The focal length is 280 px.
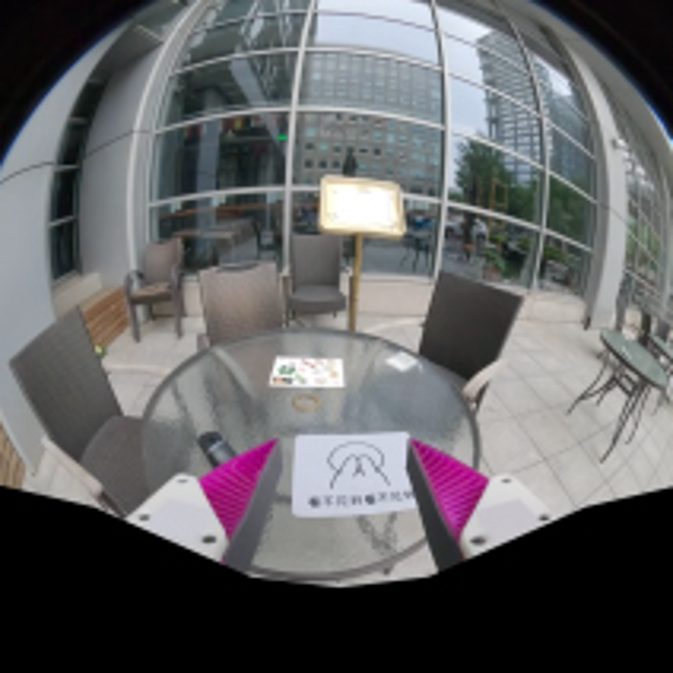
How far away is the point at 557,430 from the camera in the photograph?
154.2 cm

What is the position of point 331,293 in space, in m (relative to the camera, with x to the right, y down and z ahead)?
(-0.046, -0.410, 2.636)

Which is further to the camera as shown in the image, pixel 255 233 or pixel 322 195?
pixel 255 233

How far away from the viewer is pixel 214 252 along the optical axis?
3.020 m

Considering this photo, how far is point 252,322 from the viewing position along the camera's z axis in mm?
1642

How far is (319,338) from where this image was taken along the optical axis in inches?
41.10

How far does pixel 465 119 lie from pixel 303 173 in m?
2.191

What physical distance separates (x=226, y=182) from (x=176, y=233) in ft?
2.966

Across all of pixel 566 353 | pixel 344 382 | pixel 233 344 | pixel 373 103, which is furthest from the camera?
pixel 566 353

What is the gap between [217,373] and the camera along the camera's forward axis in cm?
80.7

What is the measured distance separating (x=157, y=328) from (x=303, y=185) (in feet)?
7.613

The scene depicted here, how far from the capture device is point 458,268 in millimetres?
3339

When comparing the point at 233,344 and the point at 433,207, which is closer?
the point at 233,344

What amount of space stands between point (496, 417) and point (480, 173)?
2.901 metres

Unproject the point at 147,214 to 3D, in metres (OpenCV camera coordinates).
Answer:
(-2.288, -1.470, 2.513)

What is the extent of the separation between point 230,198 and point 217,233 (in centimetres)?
44.6

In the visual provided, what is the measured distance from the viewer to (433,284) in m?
3.278

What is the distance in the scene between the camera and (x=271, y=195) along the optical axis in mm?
2789

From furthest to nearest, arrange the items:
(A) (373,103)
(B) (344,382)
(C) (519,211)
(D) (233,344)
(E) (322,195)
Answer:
(C) (519,211) > (A) (373,103) > (E) (322,195) > (D) (233,344) > (B) (344,382)

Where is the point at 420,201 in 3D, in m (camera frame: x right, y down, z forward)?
(1.005, -1.621, 2.950)

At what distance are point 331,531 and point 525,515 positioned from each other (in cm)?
44.1

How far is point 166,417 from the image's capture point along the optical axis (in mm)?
610

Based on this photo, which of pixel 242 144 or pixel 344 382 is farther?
pixel 242 144
